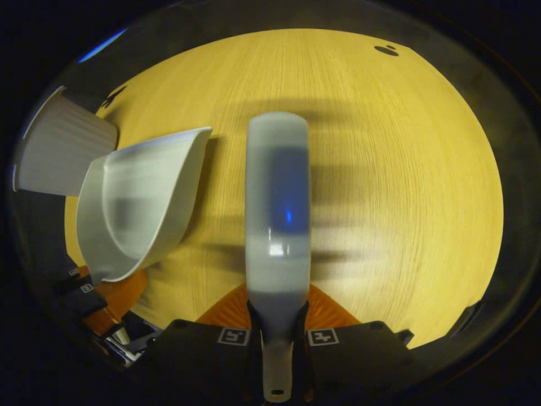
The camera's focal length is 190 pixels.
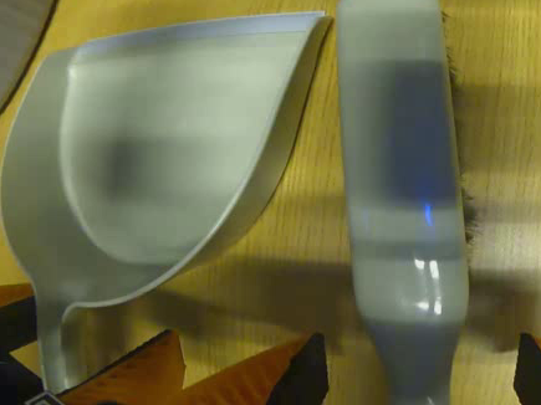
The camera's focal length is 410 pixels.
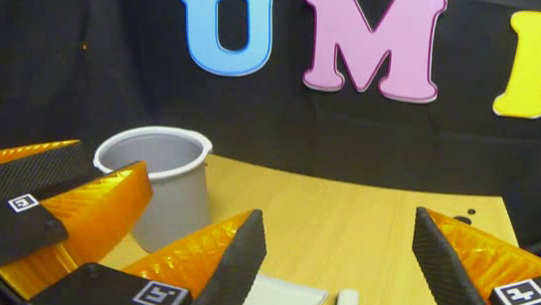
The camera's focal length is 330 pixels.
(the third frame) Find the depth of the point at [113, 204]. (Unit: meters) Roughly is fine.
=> About 0.13 metres from the camera.
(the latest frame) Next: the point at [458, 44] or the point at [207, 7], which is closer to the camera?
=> It's the point at [458, 44].
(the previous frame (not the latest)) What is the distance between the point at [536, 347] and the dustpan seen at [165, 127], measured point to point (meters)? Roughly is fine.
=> They're about 0.20 metres apart.
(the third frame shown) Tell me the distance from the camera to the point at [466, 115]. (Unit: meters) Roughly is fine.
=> It's about 0.60 metres away.
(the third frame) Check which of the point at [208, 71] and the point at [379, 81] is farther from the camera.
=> It's the point at [208, 71].
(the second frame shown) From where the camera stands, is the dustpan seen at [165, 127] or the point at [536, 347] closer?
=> Going with the point at [536, 347].
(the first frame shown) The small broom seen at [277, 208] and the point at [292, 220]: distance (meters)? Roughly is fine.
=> Approximately 0.01 metres.
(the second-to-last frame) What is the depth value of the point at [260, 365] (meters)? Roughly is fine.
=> It's about 0.12 metres away.
